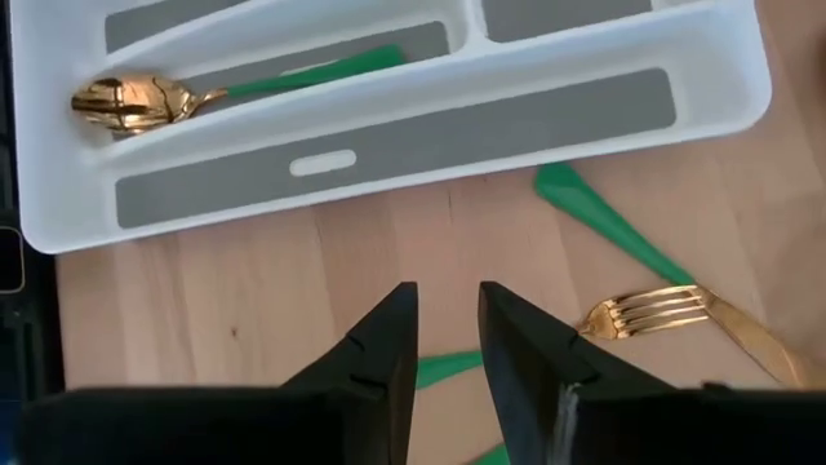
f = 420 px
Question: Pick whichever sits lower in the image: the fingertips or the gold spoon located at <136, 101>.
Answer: the fingertips

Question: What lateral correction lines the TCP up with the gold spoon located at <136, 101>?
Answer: 183 mm left

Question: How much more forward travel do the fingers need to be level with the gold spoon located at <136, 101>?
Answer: 174 mm

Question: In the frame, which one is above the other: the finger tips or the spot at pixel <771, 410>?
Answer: the finger tips

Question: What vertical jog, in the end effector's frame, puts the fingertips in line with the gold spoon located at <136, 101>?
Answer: 41 mm up

